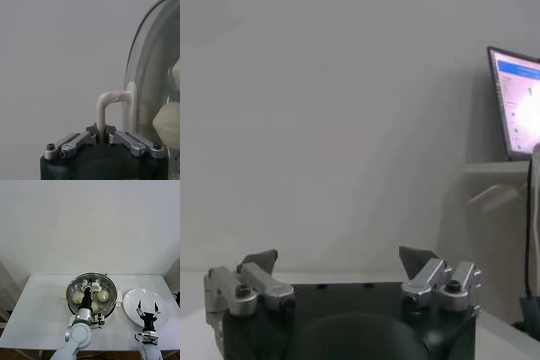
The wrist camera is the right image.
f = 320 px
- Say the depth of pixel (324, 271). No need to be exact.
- 65 cm.
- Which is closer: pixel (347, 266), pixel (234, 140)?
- Pixel (234, 140).
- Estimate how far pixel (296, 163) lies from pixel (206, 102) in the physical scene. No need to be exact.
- 20 cm.
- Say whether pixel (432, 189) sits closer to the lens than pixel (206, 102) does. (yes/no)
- No.
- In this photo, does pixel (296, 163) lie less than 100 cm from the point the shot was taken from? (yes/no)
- Yes.
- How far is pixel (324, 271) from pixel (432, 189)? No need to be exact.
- 32 cm.
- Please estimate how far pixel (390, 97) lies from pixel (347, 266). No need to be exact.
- 38 cm.
